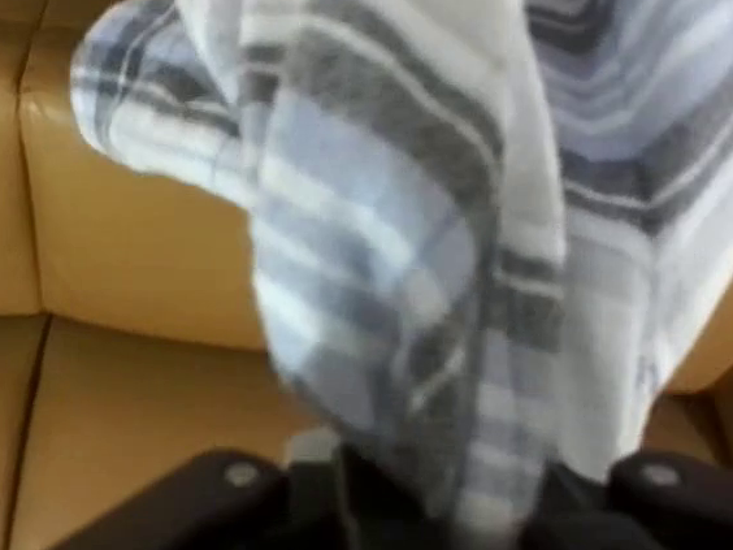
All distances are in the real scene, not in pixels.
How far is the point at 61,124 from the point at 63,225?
19.7 centimetres

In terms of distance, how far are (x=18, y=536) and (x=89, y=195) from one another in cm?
56.2

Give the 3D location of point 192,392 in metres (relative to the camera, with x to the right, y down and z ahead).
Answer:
(-0.284, 0.192, 1.532)

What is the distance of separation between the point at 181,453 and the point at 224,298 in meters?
0.26

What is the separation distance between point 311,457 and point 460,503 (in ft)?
0.07

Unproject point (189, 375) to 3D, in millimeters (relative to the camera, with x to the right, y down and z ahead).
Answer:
(-293, 166, 1547)

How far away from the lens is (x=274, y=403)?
1.54 metres

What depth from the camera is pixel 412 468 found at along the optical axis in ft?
0.40

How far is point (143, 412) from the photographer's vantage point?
150.6 cm

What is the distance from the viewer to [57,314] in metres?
1.51

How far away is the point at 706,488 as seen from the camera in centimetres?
12.5

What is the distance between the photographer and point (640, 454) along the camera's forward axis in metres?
0.13

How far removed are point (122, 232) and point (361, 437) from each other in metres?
1.28

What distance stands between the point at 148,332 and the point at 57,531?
0.35 meters

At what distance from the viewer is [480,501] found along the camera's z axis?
0.12 metres

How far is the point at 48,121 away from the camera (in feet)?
3.94

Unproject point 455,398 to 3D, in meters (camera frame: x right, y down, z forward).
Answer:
(0.011, 0.016, 0.122)

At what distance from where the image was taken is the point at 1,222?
1335 mm
